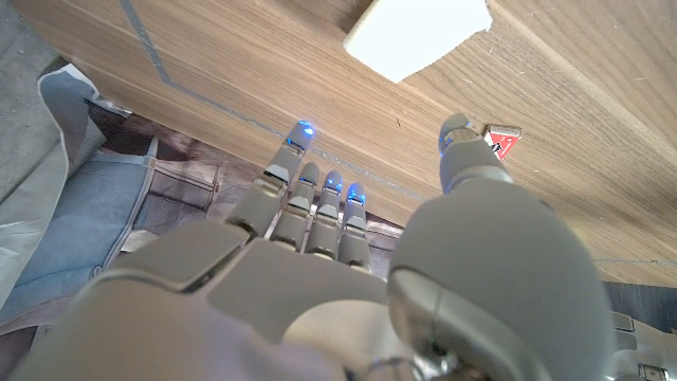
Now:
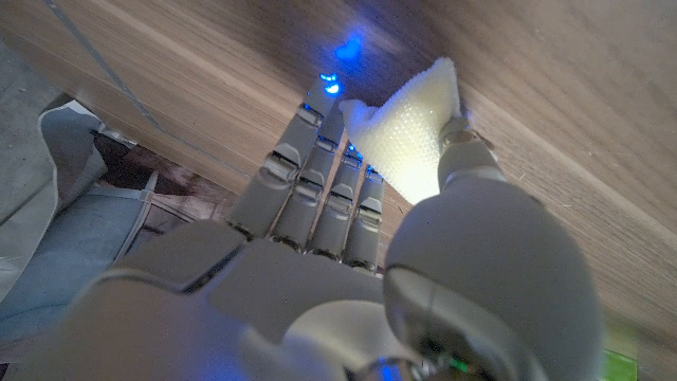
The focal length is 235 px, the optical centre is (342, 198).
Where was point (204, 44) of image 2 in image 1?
out of view
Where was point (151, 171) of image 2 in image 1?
[151, 138]
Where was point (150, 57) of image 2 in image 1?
out of view
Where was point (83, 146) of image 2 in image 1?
[81, 114]
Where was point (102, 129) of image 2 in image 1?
[95, 98]
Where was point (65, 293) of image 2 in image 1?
[84, 256]
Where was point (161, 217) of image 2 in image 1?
[166, 183]
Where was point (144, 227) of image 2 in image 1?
[150, 192]
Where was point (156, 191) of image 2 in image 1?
[158, 156]
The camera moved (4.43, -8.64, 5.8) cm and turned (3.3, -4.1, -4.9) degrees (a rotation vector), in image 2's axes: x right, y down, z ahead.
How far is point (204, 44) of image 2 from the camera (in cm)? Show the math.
Match in image 1: out of view, so can't triangulate
Depth by eye: about 16.9 cm
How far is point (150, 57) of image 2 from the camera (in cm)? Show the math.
Match in image 1: out of view, so can't triangulate
Depth by eye: about 21.5 cm
